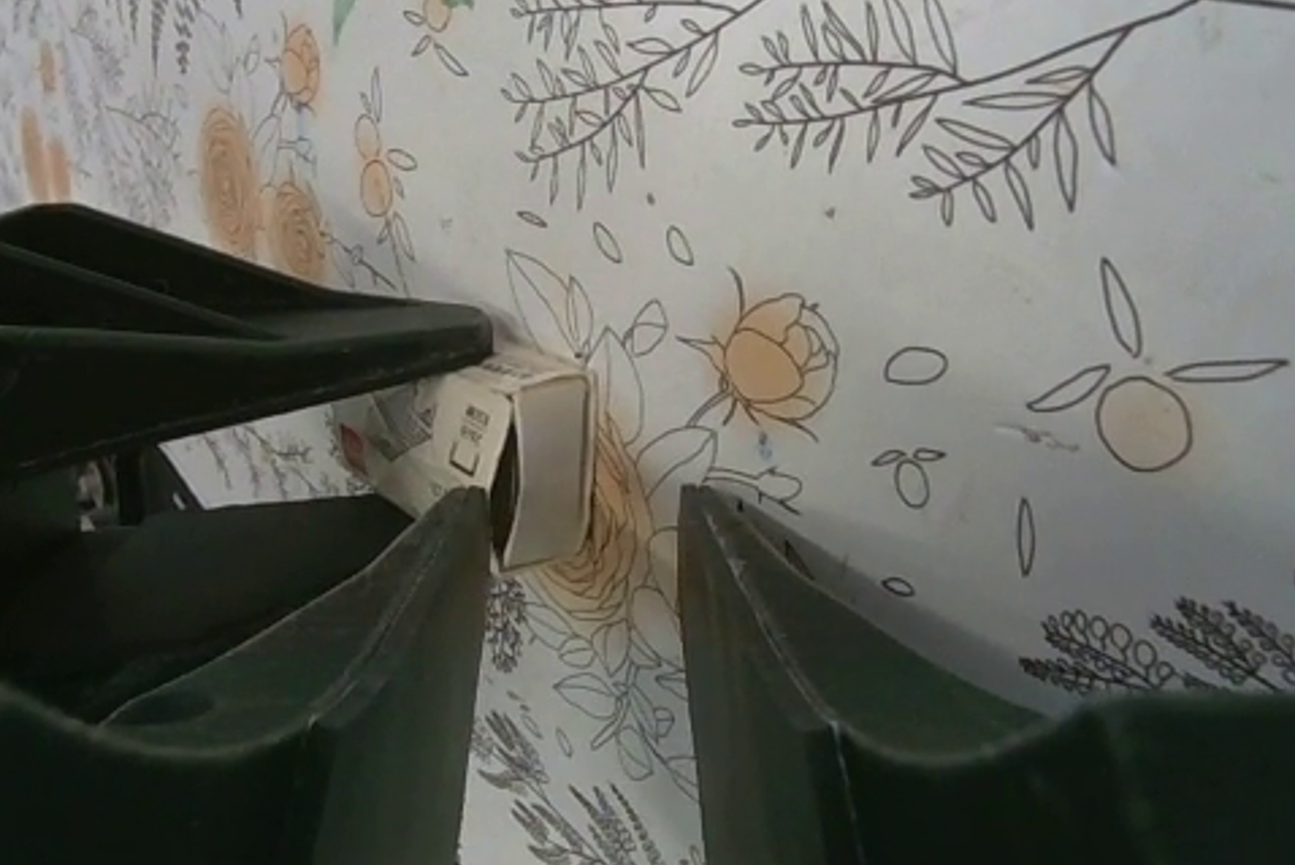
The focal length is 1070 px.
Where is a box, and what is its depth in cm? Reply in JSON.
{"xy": [502, 424], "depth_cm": 15.8}
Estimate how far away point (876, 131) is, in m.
0.12
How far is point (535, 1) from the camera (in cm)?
16.1
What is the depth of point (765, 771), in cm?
7.6
